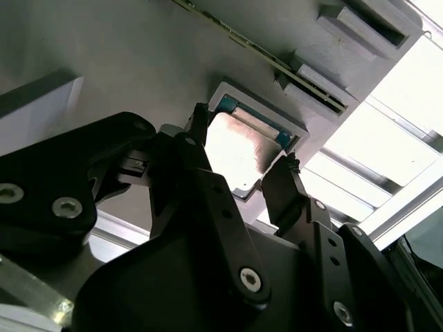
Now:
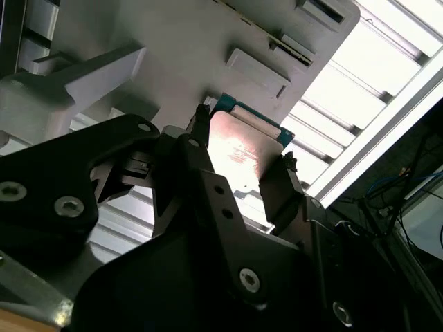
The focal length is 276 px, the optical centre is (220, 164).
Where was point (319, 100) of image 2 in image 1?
[345, 150]
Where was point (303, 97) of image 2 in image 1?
[322, 146]
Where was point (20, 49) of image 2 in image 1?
out of view
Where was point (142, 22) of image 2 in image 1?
[72, 40]
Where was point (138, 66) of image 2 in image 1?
[74, 105]
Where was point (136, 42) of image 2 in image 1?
[66, 69]
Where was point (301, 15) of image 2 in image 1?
[327, 29]
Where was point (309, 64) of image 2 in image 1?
[340, 111]
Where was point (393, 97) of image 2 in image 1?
out of view
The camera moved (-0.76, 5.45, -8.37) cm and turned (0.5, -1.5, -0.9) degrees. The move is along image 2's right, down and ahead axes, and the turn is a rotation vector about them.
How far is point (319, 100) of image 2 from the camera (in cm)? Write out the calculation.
Match in image 1: (345, 150)
Lens distortion: small
Without the rotation = (345, 150) rotated by (-0.5, 1.5, 0.9) degrees = (354, 154)
Parallax in y = 154 - 100 = 54 px
Pixels from centre = 154 - 164 = -10 px
Depth = (focal length · move down - pixels from centre · move ahead) / parallax = (276 · 5.45 - (-10) · (-8.37)) / 54 = (1504.2 - 83.7) / 54 = 1420.5 / 54 = 26.3 cm
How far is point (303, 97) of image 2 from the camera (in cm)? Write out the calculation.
Match in image 1: (322, 146)
Lens distortion: small
Without the rotation = (322, 146) rotated by (-0.5, 1.5, 0.9) degrees = (330, 150)
Parallax in y = 150 - 97 = 53 px
Pixels from centre = 150 - 164 = -14 px
Depth = (focal length · move down - pixels from centre · move ahead) / parallax = (276 · 5.45 - (-14) · (-8.37)) / 53 = (1504.2 - 117.18) / 53 = 1387.02 / 53 = 26.2 cm
